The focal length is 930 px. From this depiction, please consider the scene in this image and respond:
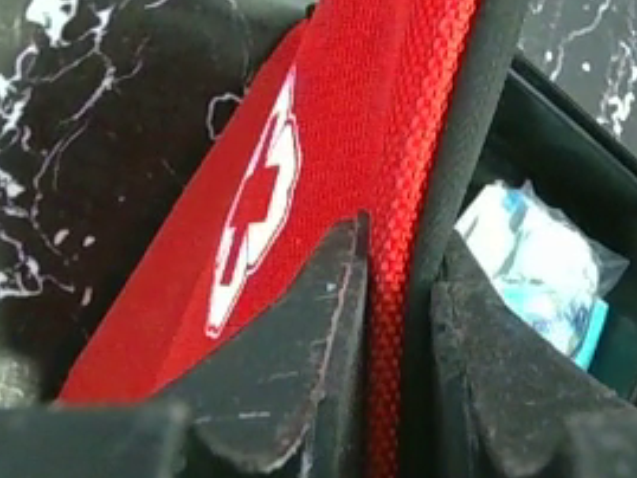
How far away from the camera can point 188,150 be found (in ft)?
1.393

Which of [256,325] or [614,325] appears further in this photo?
[614,325]

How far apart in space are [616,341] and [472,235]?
3.88 inches

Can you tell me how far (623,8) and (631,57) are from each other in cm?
2.9

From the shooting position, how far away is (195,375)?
8.8 centimetres

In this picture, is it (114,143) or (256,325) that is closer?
(256,325)

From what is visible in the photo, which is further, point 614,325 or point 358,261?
point 614,325

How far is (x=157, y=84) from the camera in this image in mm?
415

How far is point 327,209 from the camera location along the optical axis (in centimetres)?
15.0

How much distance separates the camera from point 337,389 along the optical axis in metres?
0.084

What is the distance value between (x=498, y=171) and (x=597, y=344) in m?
0.104

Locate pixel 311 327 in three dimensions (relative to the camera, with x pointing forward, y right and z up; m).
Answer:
(0.099, -0.001, -0.009)

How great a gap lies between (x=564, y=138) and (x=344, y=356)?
1.136 feet

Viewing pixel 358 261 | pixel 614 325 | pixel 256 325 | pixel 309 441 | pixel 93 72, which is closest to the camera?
pixel 309 441

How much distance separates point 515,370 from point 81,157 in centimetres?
34.5

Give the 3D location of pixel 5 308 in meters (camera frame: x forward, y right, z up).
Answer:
(0.404, -0.128, -0.028)

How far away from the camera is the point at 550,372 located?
8.6 centimetres

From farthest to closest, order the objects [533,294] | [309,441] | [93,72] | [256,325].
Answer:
[533,294]
[93,72]
[256,325]
[309,441]

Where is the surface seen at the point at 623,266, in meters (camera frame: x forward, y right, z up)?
(0.469, 0.157, -0.014)

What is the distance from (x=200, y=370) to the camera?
8.9 cm

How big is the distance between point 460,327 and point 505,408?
2.2 cm

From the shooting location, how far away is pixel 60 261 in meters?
0.410

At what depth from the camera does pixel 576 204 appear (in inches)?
18.41
